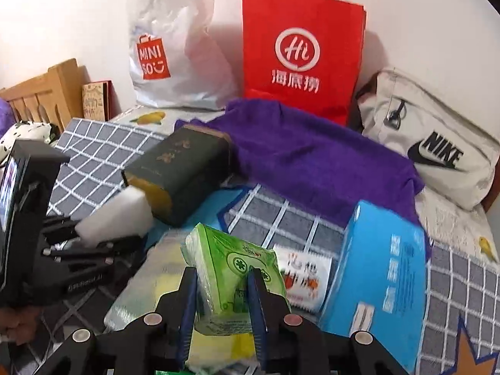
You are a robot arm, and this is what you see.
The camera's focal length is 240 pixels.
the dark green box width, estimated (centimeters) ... 8.8
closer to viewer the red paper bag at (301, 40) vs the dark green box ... dark green box
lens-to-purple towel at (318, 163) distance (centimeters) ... 34.0
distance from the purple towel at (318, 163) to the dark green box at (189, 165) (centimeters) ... 21.0
